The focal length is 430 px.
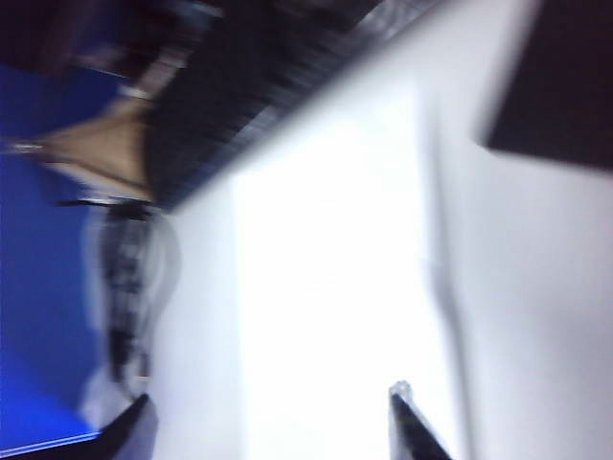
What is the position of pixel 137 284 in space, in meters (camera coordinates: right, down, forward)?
(-0.243, 0.077, 0.608)

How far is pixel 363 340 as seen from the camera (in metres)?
0.266

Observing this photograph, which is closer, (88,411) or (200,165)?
(200,165)

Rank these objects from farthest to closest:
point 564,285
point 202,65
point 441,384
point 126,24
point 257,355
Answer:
point 126,24 > point 202,65 > point 257,355 > point 441,384 > point 564,285

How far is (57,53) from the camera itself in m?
0.429

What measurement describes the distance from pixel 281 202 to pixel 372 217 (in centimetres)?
10.3

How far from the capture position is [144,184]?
54.6 cm

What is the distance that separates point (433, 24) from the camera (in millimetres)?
248

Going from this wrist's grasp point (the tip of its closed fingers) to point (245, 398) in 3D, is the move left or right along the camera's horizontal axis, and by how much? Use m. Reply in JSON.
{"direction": "left", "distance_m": 0.047}

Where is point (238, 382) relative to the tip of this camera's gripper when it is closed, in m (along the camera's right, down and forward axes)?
(-0.054, 0.097, 0.283)

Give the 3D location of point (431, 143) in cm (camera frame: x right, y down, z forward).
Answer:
(6.6, -4.7, 24.1)

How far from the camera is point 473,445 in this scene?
0.205 meters

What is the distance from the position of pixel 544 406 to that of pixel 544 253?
0.209 feet

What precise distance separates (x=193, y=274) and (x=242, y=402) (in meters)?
0.157

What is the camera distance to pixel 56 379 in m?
0.615

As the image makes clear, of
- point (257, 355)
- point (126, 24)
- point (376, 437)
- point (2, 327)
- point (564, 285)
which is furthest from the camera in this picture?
point (2, 327)

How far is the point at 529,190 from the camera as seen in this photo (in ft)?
0.644

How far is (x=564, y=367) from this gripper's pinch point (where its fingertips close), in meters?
0.139

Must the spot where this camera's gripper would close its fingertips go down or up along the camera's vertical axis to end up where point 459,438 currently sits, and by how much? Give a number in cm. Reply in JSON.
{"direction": "down", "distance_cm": 6.4}

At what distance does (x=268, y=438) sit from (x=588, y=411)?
0.777 feet

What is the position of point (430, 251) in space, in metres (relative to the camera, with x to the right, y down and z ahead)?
(0.064, 0.012, 0.234)

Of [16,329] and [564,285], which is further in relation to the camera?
[16,329]

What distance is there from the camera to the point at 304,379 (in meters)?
0.309

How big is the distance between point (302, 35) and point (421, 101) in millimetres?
97

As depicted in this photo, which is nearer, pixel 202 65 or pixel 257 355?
pixel 257 355

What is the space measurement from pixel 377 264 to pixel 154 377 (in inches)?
15.69

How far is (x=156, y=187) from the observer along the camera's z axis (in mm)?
493
